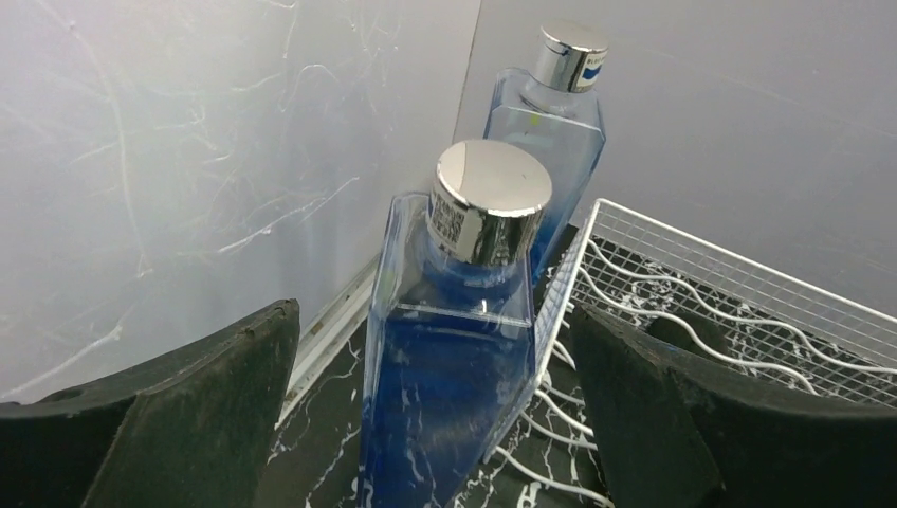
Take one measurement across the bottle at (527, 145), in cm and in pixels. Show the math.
True size ≈ 6.0 cm
Edges: (484, 136), (597, 161)
Size in pixels = √((597 - 484)² + (161 - 136)²) = 116 px
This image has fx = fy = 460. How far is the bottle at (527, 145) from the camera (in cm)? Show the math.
Distance = focal length × true size / size in pixels = 460 × 6.0 / 116 = 23.8 cm
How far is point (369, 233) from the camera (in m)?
0.512
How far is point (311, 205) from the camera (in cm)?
38.3
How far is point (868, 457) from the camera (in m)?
0.048
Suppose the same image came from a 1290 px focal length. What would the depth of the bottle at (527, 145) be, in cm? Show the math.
Distance = focal length × true size / size in pixels = 1290 × 6.0 / 116 = 66.7 cm
